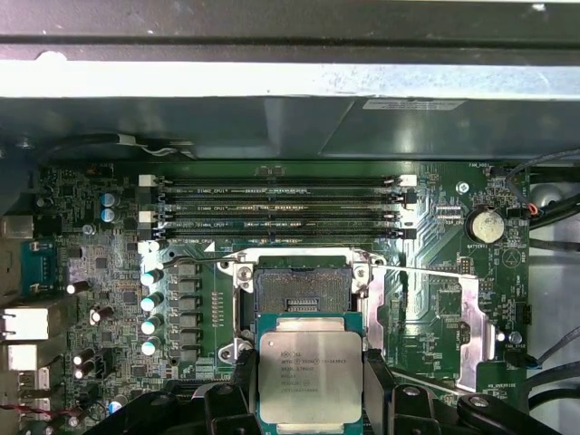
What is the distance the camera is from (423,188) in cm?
22.2

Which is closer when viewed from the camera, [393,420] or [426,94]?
[426,94]

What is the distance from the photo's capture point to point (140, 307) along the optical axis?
0.718 ft

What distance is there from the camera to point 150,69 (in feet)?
0.22

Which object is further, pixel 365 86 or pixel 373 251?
pixel 373 251

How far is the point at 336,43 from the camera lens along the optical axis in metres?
0.07

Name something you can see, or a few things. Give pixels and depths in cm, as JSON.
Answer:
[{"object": "open socket", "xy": [301, 288], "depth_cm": 21.8}, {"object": "cpu", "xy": [310, 373], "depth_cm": 14.8}, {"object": "motherboard", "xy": [101, 263], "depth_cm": 21.8}]

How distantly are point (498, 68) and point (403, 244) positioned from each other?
0.16m

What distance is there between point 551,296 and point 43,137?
310mm

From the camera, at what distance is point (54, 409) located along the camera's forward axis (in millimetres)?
208

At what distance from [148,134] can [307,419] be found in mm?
145

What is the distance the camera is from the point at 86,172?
8.53 inches

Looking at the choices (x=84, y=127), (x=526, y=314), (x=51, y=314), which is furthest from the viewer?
(x=526, y=314)

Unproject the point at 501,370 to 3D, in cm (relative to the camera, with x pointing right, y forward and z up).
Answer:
(13.6, 22.7, -9.4)

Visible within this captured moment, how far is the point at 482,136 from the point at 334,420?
0.14 m

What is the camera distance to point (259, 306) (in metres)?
0.22

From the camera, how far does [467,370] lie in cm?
17.7

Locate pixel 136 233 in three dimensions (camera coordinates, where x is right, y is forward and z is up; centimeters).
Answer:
(-9.3, 21.9, -0.7)
